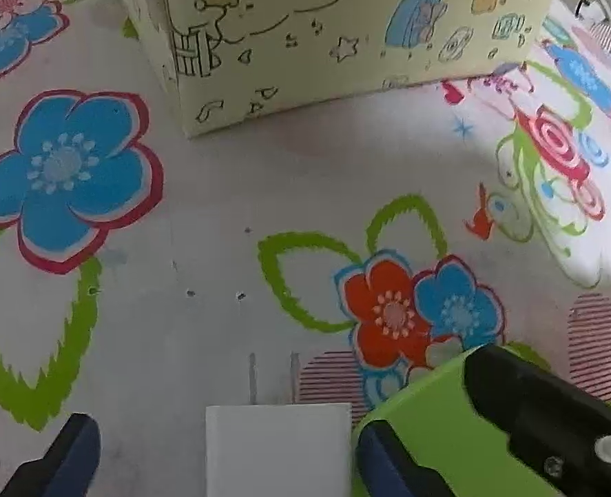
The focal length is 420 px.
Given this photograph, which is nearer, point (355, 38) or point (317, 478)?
point (317, 478)

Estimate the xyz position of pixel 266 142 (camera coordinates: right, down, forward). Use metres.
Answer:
(-0.015, -0.044, 0.171)

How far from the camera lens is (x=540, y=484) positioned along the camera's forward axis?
0.124m

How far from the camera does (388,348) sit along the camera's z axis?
5.60 inches

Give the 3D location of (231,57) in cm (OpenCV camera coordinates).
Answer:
(-2.2, -6.6, 13.4)

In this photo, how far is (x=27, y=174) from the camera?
0.482 ft

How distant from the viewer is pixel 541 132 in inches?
8.60

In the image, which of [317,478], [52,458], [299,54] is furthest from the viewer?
[299,54]

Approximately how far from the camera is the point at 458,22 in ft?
0.542

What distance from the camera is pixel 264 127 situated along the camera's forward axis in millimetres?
174

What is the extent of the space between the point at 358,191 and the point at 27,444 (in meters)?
0.153

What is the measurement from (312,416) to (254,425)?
0.016 m

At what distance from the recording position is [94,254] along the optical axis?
0.449 feet

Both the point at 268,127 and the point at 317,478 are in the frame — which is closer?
the point at 317,478

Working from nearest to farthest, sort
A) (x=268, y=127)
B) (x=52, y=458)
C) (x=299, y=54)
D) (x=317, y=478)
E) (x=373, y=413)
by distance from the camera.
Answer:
1. (x=52, y=458)
2. (x=317, y=478)
3. (x=373, y=413)
4. (x=299, y=54)
5. (x=268, y=127)

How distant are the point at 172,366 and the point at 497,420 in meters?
0.097

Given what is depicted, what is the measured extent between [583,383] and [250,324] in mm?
150

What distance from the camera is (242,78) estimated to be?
0.479 ft

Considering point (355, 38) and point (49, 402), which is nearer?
point (49, 402)

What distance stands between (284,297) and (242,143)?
67 mm

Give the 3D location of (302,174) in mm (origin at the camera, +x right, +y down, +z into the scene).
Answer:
(-1, -30, 167)

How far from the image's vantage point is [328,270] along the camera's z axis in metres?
0.151

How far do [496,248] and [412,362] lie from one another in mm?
67
